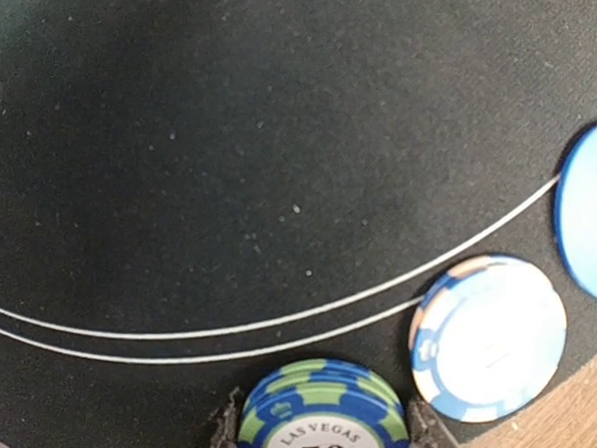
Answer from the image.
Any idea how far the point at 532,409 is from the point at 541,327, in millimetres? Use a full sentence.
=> The point at 541,327 lies at a distance from the point at 532,409 of about 32 millimetres.
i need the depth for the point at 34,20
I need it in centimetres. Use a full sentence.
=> The point at 34,20 is at a depth of 8.9 centimetres.
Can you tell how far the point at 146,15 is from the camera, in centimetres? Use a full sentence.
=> From the viewpoint of this photo, the point at 146,15 is 8.8 centimetres away.
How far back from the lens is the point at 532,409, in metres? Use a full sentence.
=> In this image, the depth of the point at 532,409 is roughly 0.096 metres.
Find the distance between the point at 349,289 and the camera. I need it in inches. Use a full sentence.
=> In this image, the depth of the point at 349,289 is roughly 3.6 inches.
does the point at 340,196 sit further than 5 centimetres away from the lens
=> yes
